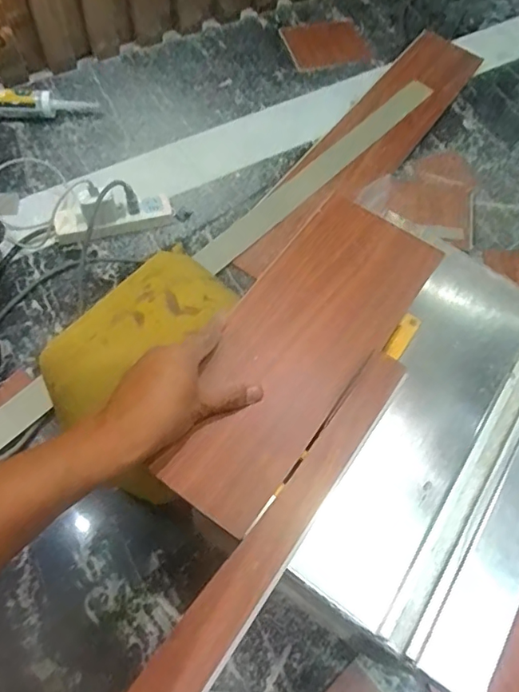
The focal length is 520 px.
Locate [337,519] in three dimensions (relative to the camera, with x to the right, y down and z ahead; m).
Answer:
(0.068, 0.150, 0.448)

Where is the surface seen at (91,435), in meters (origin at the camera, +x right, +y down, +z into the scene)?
(-0.130, 0.069, 0.398)

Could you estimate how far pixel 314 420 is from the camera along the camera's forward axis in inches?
18.94

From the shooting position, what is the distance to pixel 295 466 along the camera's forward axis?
18.18 inches

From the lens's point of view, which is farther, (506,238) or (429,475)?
(506,238)

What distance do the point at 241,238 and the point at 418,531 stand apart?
0.589 m

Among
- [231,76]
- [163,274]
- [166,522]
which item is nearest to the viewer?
[163,274]

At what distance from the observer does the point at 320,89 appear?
1060mm

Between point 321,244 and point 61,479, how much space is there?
1.166 ft

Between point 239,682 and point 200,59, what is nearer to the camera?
point 239,682

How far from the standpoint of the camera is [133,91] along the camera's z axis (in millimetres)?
1019

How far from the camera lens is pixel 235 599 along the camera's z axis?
0.410 meters

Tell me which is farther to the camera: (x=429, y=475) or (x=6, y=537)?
(x=429, y=475)

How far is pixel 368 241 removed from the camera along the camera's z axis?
57.6cm

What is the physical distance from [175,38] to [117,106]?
0.698 ft

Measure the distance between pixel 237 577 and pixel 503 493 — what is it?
250 millimetres

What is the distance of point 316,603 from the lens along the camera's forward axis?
661 millimetres

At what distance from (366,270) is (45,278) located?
0.536 metres

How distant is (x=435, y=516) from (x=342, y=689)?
1.029ft

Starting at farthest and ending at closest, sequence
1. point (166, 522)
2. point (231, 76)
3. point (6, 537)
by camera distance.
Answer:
point (231, 76) > point (166, 522) > point (6, 537)

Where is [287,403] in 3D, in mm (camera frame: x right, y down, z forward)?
(26, 55, 487)

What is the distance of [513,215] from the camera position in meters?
0.964

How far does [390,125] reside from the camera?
1.026 metres
